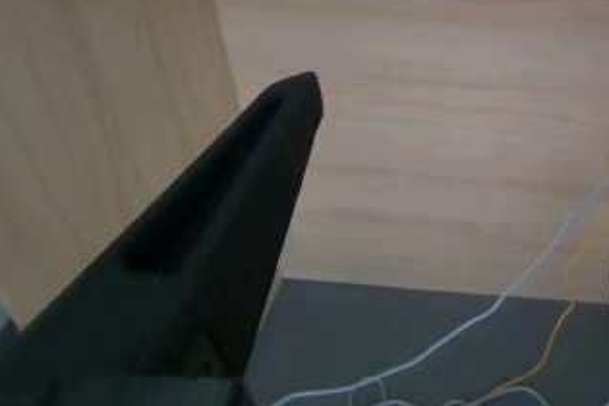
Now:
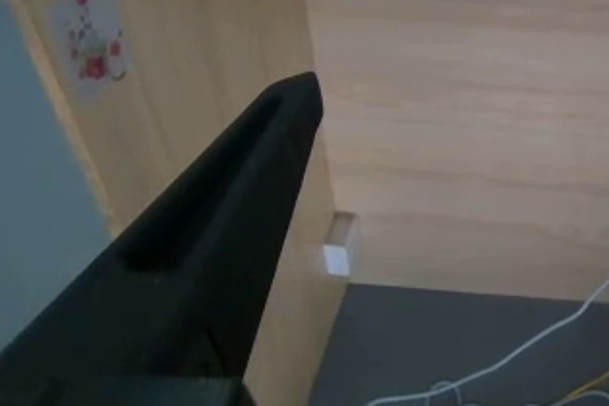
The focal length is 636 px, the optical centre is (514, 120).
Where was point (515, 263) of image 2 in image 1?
[446, 259]
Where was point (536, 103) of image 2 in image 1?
[448, 97]
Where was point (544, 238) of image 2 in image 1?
[471, 234]
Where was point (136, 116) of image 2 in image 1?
out of view
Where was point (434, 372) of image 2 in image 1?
[359, 366]
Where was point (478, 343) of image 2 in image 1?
[407, 338]
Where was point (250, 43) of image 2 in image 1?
[134, 36]
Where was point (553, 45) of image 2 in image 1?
[459, 39]
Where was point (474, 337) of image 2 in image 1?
[403, 332]
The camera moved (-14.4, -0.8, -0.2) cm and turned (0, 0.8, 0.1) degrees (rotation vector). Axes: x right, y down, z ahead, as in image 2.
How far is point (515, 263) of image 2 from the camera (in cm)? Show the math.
Same point in image 1: (446, 259)
Lens distortion: small
Without the rotation = (446, 259) rotated by (0, -0.8, -0.1) degrees = (437, 259)
Disparity in x = 437 - 515 = -78 px
Pixels from centre = 437 - 514 = -77 px
Depth = (focal length * move right - pixels from centre * move ahead) / disparity = (636 * (-14.4) - (-77) * (-0.2)) / (-78) = (-9158.4 - 15.4) / (-78) = -9173.8 / (-78) = 117.6 cm
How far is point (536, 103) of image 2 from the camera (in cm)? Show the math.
Same point in image 1: (448, 97)
Lens distortion: small
Without the rotation = (448, 97) rotated by (0, -0.8, -0.1) degrees = (439, 97)
Disparity in x = 439 - 536 = -97 px
Pixels from centre = 439 - 514 = -75 px
Depth = (focal length * move right - pixels from centre * move ahead) / disparity = (636 * (-14.4) - (-75) * (-0.2)) / (-97) = (-9158.4 - 15) / (-97) = -9173.4 / (-97) = 94.6 cm
